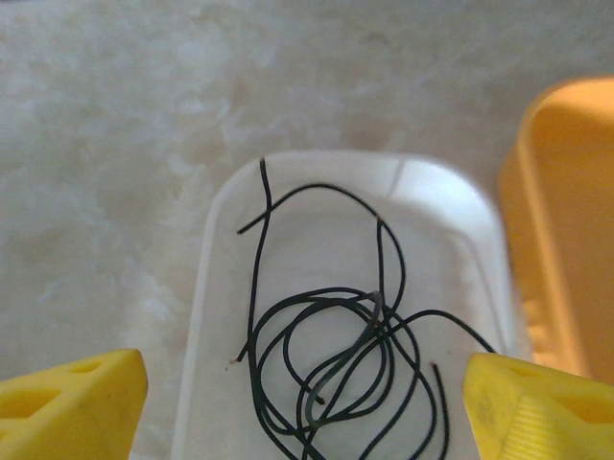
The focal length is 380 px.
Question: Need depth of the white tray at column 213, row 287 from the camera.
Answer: Depth: 269mm.

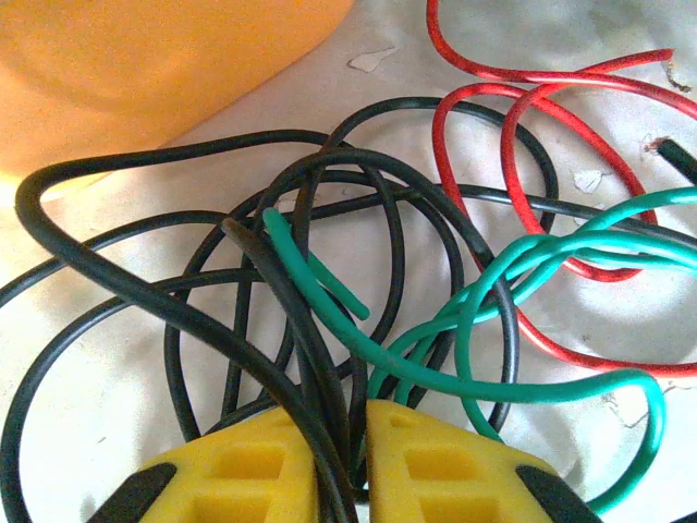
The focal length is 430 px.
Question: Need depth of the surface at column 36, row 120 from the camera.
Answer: Depth: 91mm.

